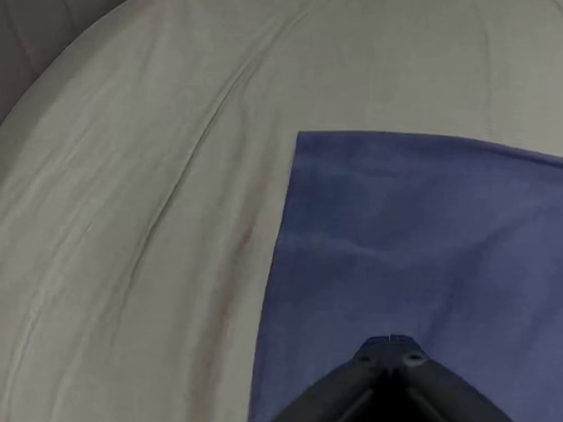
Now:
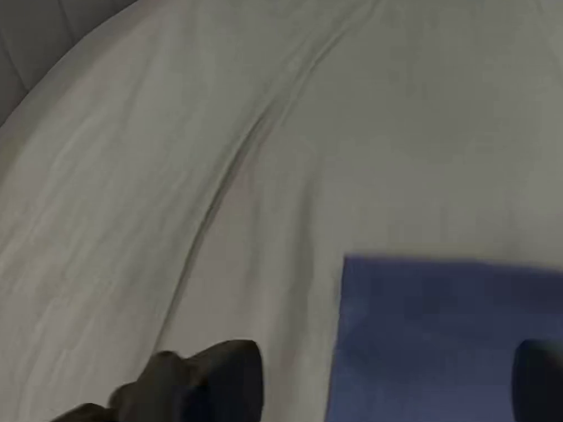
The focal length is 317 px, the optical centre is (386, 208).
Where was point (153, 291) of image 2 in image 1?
[170, 166]
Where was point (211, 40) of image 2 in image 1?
[205, 20]
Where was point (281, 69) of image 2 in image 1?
[262, 36]
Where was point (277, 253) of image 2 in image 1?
[258, 135]
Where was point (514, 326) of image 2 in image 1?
[417, 171]
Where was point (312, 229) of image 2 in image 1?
[281, 122]
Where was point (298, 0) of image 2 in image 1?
out of view
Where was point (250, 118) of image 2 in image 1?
[239, 66]
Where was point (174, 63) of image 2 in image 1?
[177, 38]
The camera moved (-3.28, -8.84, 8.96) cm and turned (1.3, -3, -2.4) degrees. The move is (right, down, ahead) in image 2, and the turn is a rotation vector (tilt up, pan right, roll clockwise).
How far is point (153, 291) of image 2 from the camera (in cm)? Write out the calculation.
In image 1: (170, 166)
Lens distortion: too large to triangulate
Depth by eye ≈ 15.4 cm
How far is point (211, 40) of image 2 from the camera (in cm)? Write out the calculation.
In image 1: (205, 20)
Lens distortion: too large to triangulate
Depth by eye ≈ 32.4 cm
